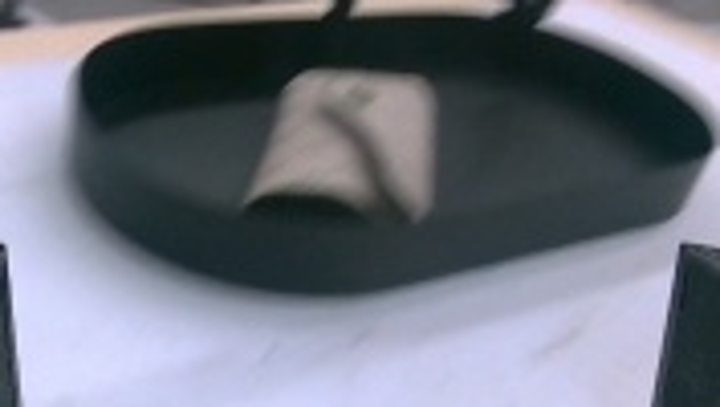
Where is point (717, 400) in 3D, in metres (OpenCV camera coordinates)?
(0.039, 0.022, 0.100)

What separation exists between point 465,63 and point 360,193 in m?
0.199

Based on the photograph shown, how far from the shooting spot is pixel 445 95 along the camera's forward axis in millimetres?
455

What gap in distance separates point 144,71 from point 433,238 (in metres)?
0.147

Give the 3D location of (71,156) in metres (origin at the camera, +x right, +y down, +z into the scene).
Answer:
(-0.102, -0.017, 0.305)

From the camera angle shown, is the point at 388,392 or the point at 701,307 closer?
the point at 701,307

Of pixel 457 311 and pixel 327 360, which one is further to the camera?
pixel 457 311

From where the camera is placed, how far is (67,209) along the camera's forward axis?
11.68 inches

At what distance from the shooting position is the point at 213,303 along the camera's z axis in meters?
0.272

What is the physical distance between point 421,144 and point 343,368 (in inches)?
4.40

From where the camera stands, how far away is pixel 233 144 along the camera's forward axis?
360 mm

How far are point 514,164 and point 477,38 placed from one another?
96 millimetres

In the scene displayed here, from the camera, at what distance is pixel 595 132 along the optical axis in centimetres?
45.7

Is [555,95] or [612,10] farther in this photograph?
[612,10]

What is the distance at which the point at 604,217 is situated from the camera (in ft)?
1.157

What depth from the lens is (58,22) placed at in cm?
201.9

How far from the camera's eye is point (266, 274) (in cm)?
27.6

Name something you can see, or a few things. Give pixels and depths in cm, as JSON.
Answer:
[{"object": "pouch", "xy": [343, 148], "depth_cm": 31.3}, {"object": "tray", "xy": [595, 209], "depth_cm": 34.7}]
